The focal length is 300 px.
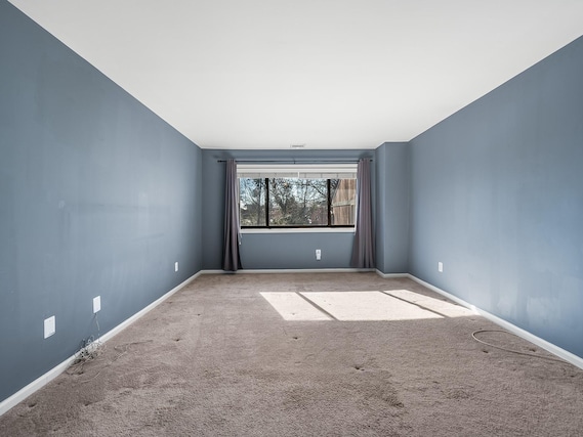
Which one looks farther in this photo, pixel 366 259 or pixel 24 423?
pixel 366 259

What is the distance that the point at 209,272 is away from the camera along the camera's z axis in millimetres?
5462

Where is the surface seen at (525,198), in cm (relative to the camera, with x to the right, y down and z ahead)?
(201, -18, 253)

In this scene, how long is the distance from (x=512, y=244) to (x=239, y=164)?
167 inches

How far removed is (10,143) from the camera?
1782mm

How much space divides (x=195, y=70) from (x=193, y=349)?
229 cm

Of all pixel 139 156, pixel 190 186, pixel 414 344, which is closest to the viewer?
pixel 414 344

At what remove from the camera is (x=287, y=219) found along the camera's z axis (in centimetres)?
571

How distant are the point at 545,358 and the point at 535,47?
2.30m

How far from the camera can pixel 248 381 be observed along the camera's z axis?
1964mm

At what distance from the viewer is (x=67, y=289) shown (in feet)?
7.30

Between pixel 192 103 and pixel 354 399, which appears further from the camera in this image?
pixel 192 103

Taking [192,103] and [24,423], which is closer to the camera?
[24,423]

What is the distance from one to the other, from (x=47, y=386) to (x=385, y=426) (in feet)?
6.78

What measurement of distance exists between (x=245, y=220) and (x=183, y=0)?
13.5 ft

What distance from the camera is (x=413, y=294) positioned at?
13.1ft

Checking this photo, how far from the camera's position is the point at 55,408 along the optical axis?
1739 millimetres

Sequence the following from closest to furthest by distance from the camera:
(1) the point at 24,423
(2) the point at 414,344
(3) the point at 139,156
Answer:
(1) the point at 24,423, (2) the point at 414,344, (3) the point at 139,156

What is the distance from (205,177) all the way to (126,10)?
371 centimetres

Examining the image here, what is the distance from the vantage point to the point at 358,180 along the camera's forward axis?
541cm

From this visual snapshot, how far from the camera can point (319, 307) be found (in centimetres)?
349

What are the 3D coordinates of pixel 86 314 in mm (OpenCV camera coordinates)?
(-1591, 750, 2432)

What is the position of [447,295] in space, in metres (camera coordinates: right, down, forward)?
(2.00, 0.99, 3.82)
